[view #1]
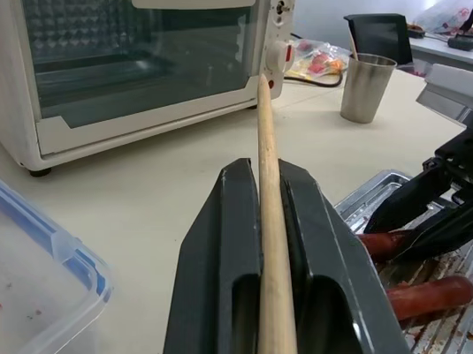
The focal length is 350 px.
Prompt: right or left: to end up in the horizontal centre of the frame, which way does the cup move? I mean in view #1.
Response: Left

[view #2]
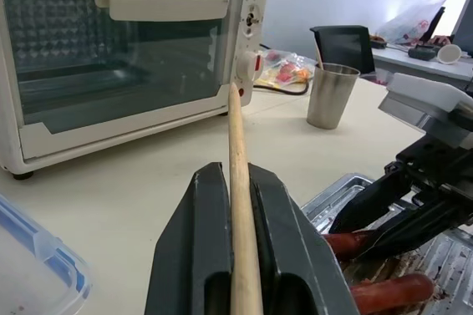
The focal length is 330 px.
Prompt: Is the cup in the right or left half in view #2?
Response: Right

